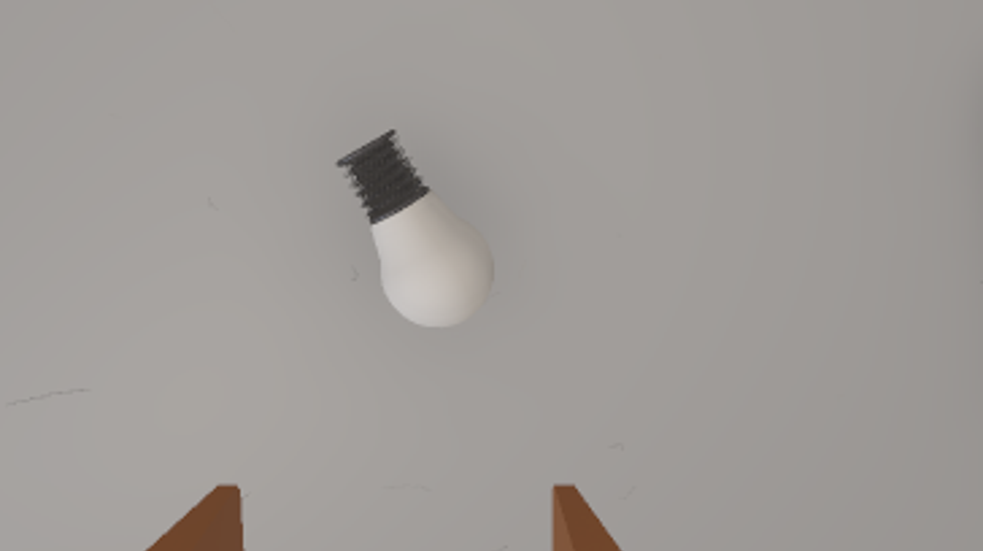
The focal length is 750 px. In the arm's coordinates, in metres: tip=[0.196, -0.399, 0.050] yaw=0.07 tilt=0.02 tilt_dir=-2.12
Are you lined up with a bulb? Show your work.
Bulb: at (419, 239)
Where the gripper would land: (426, 342)
Error right in the picture ≈ 0.000 m
Error up in the picture ≈ 0.033 m
Picture right, in the arm's axes = (cos(yaw), sin(yaw)) = (cos(0.07), sin(0.07)) = (0.998, 0.070)
Picture up, in the arm's axes = (-sin(yaw), cos(yaw)) = (-0.070, 0.998)
Move = error right · picture right + error up · picture up = 0.000 · (0.998, 0.070) + 0.033 · (-0.070, 0.998) = (-0.002, 0.033) m
Target = tip + move = (0.196, -0.399) + (-0.002, 0.033) = (0.194, -0.366) m
Distance to move = √((-0.002)² + 0.033²) = 0.033 m
Lined up (within 0.02 m)? 0.033 ≥ 0.02, so no
